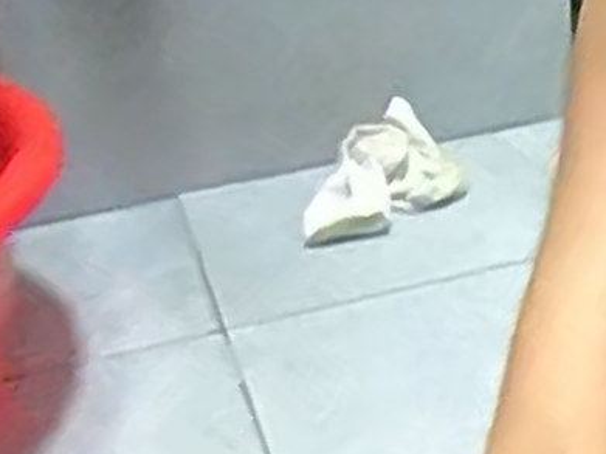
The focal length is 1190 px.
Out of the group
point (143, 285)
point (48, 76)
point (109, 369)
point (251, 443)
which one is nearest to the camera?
point (251, 443)

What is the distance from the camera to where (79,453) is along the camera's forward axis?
0.694 m

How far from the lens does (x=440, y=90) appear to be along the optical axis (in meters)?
1.140

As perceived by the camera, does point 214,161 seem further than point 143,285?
Yes

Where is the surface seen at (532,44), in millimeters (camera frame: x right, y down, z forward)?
(228, -182, 1164)

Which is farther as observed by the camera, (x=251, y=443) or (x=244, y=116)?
(x=244, y=116)

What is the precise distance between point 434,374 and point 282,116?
37.2 centimetres

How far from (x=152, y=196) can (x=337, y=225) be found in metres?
0.183

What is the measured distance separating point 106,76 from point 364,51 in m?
0.245

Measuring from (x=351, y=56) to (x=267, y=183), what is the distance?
14.6 centimetres

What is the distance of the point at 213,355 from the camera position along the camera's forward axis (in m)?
0.787

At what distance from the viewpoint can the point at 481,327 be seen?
783mm

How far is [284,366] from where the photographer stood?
30.52 inches

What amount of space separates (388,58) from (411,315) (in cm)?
38.0

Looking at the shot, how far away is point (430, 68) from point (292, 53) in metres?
0.156

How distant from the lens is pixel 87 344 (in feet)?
2.648

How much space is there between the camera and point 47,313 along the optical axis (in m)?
0.833

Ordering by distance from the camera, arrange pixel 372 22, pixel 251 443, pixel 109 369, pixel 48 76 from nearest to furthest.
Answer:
pixel 251 443 → pixel 109 369 → pixel 48 76 → pixel 372 22

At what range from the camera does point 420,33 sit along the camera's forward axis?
1124 millimetres

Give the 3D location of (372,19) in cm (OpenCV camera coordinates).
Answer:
(6.5, -19.4, 109.8)

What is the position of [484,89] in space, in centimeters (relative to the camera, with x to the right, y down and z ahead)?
(17.8, -13.6, 115.4)

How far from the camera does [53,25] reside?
968 millimetres
